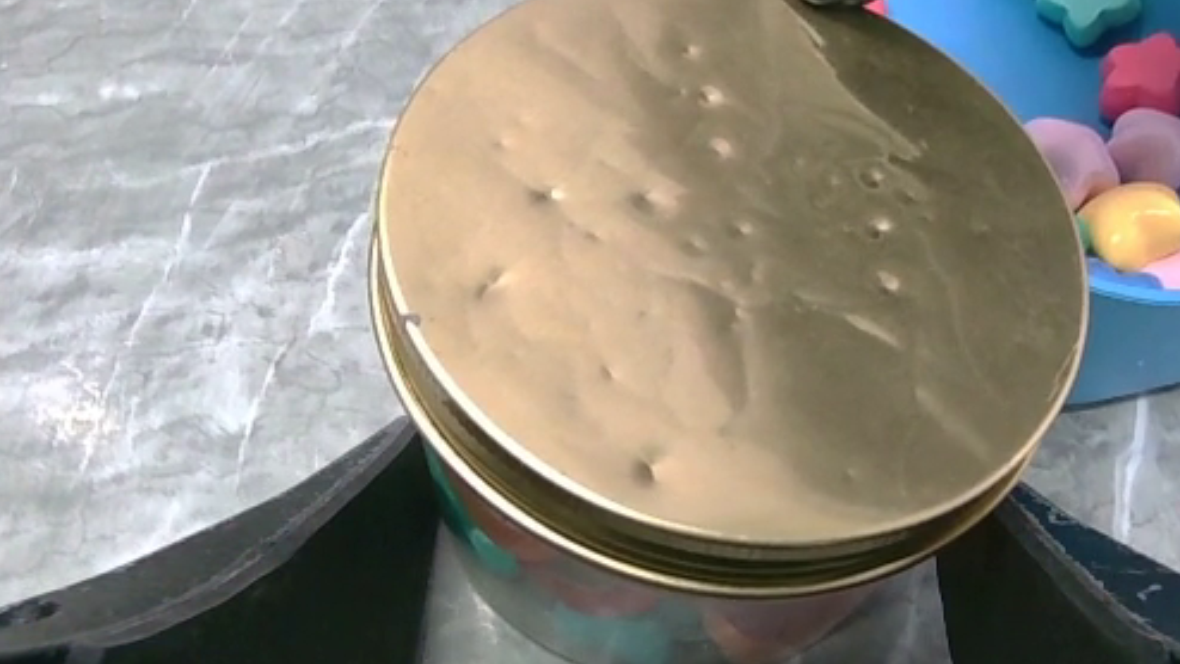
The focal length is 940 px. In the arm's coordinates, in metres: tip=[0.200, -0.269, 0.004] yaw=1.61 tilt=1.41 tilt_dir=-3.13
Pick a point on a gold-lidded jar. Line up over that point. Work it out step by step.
Gold-lidded jar: at (727, 273)
Spot straight below the gripper: (695, 461)
Gap right in the picture ~ -0.004 m
Gap up in the picture ~ -0.002 m
Picture right, in the arm's axes = (cos(yaw), sin(yaw)) = (cos(1.61), sin(1.61)) = (-0.039, 0.999)
Picture up, in the arm's axes = (-sin(yaw), cos(yaw)) = (-0.999, -0.039)
Move = gap right * picture right + gap up * picture up = -0.004 * (-0.039, 0.999) + (-0.002) * (-0.999, -0.039) = (0.002, -0.004) m
Target = tip + move = (0.200, -0.269) + (0.002, -0.004) = (0.202, -0.273) m
Length of the move = sqrt(0.002**2 + (-0.004)**2) = 0.004 m
Lined up already (within 0.02 m)? 0.004 < 0.02, so yes
